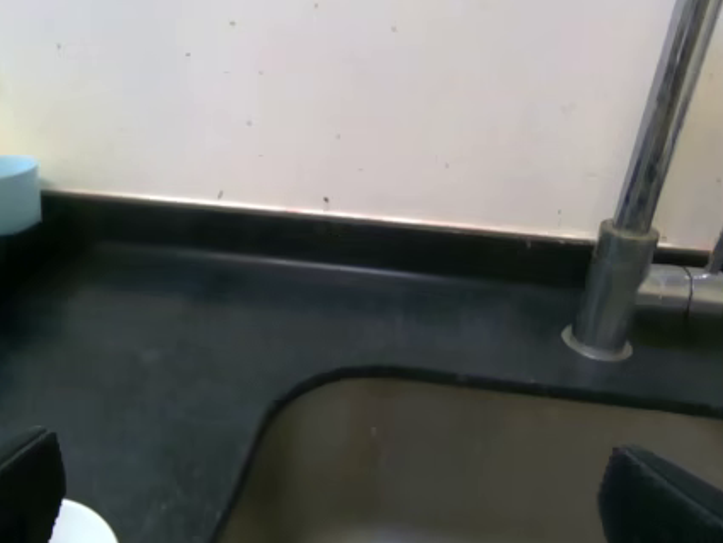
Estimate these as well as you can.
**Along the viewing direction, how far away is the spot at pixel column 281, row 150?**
about 48.5 cm

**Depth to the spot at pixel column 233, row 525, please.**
about 27.4 cm

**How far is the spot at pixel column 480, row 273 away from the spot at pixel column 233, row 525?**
about 31.0 cm

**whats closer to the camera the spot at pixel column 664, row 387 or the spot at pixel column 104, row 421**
the spot at pixel column 104, row 421

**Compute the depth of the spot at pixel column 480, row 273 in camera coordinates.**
about 50.1 cm

